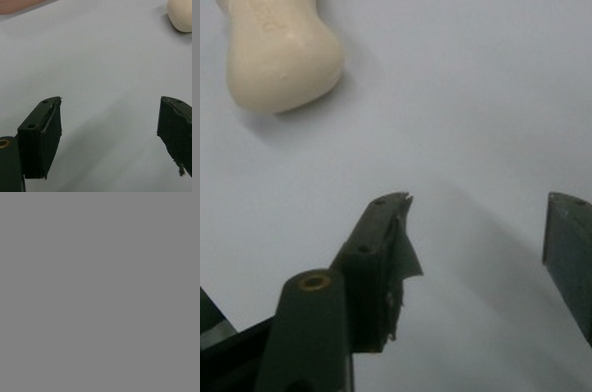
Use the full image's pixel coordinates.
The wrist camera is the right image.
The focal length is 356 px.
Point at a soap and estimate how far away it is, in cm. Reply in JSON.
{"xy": [279, 56], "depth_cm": 14.1}
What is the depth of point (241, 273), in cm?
14.0
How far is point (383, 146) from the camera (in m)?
0.155
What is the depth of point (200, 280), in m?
0.141
